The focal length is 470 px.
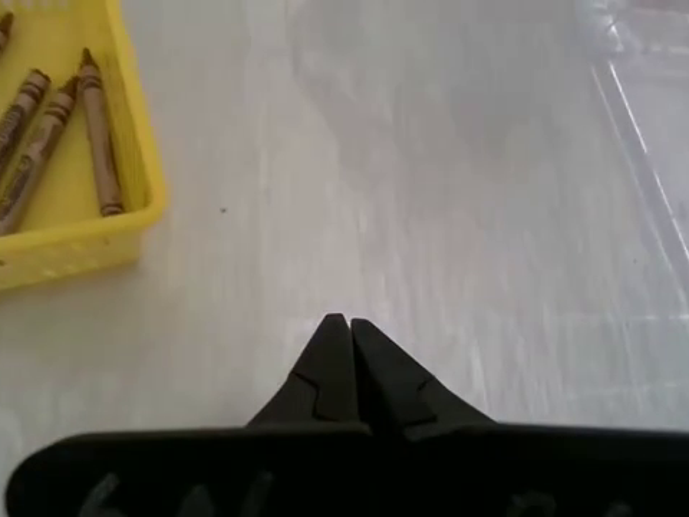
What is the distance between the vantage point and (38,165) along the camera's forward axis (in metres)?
0.167

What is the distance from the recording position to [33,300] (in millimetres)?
157

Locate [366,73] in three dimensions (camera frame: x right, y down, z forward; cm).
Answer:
(1.1, -9.5, 24.2)

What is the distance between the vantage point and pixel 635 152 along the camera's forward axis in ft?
0.881

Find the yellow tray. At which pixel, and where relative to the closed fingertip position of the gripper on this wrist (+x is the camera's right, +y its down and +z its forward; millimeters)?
(128, 216), offset (-60, -31, 13)

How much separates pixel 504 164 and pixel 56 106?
8.12 inches

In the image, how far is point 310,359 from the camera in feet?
0.264

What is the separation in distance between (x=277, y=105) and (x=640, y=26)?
254 mm

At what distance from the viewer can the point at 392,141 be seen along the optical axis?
0.229m

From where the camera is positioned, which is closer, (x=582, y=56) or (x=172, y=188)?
(x=172, y=188)

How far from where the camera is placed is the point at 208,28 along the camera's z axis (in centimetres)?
22.7

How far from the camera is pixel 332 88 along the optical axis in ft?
0.761

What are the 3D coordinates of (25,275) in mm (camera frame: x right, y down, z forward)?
(-104, 5, 142)

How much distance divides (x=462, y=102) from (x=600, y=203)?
0.086 metres

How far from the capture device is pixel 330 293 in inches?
7.47

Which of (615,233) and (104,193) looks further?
(615,233)

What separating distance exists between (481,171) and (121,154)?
0.543ft

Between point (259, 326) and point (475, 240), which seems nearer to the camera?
point (259, 326)
